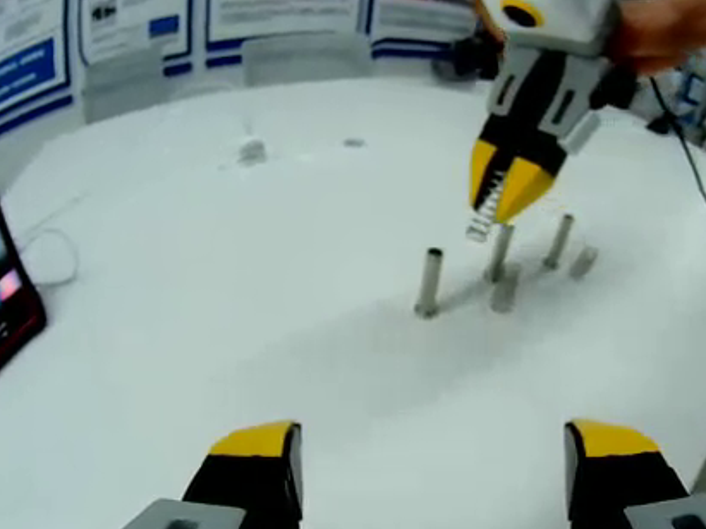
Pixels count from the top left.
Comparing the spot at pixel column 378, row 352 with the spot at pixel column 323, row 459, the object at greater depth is the spot at pixel column 378, row 352.
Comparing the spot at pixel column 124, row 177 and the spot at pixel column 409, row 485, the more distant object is the spot at pixel column 124, row 177.
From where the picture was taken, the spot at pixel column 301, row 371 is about twenty-three centimetres away.
